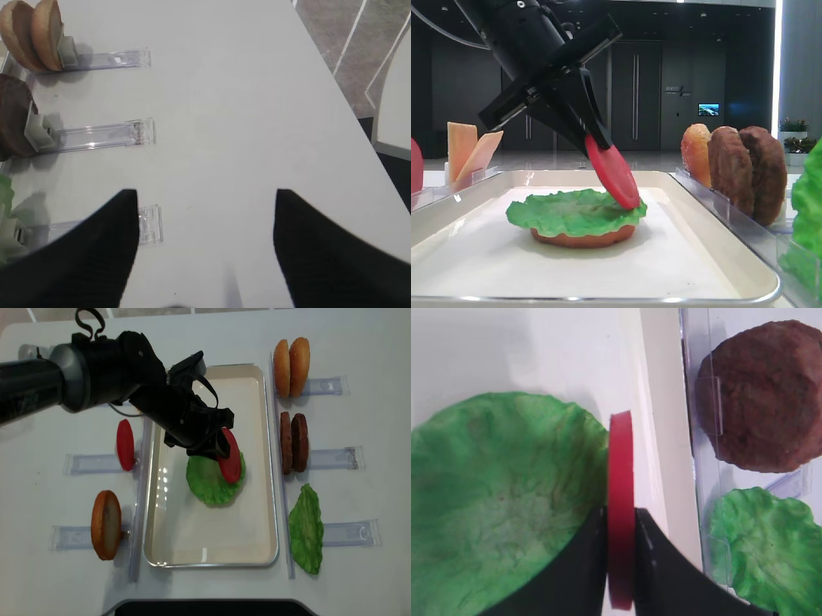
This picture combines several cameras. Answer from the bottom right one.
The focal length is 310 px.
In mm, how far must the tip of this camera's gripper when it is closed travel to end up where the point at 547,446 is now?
50

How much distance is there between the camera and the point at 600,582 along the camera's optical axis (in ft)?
0.307

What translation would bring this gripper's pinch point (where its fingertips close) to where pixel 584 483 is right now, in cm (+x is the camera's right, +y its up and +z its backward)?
(-1.7, 1.0, -3.7)

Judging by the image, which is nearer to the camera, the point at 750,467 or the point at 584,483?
the point at 584,483

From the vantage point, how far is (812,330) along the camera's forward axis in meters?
0.163

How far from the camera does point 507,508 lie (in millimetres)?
142

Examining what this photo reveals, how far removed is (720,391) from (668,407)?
1.31 inches

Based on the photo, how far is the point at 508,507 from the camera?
14.3cm

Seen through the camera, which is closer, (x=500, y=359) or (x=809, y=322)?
(x=500, y=359)

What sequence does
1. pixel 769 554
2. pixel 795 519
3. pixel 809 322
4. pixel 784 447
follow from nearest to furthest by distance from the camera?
1. pixel 784 447
2. pixel 795 519
3. pixel 769 554
4. pixel 809 322

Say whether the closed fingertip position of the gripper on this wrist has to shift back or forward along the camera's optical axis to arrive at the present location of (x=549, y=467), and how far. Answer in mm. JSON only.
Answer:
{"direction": "forward", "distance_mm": 27}

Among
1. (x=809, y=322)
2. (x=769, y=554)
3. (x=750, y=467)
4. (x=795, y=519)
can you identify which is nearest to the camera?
(x=750, y=467)

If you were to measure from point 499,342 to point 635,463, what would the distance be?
0.104 metres

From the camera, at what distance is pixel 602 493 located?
16.4cm

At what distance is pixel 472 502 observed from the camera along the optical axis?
5.26 inches

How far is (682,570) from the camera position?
0.076 meters

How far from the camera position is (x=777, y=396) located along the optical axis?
6.57 inches

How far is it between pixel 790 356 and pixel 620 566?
12.9 cm

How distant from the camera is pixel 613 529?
0.100 metres

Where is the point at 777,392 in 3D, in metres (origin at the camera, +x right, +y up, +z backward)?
(0.084, 0.029, -0.166)

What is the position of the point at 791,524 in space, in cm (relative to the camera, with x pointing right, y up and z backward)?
(12.2, -5.3, -22.1)

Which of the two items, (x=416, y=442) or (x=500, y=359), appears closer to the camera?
(x=416, y=442)

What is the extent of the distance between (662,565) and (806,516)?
0.177 meters

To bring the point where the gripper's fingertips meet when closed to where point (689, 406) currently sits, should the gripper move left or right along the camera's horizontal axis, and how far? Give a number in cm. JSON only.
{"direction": "right", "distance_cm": 4.4}

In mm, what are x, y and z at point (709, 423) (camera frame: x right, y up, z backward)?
(61, 16, -208)

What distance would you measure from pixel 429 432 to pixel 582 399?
0.251ft

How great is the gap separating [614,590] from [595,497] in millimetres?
61
